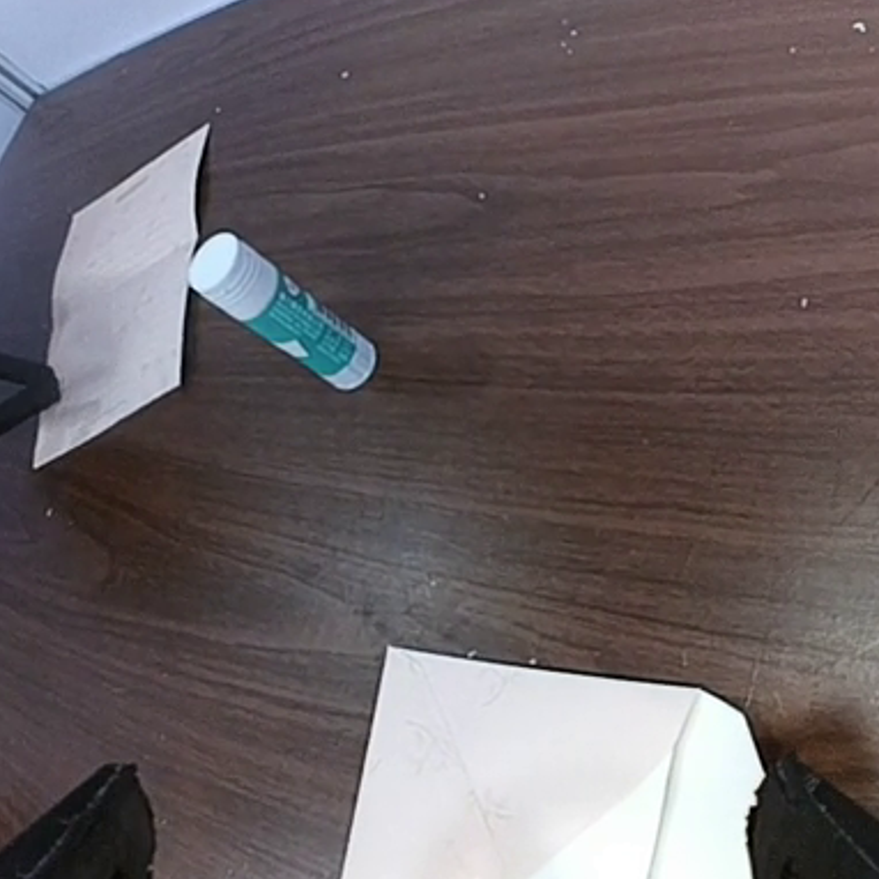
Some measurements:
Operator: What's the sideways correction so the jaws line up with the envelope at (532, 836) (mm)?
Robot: 27 right
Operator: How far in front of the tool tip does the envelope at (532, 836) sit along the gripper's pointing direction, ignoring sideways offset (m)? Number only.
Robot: 0.082
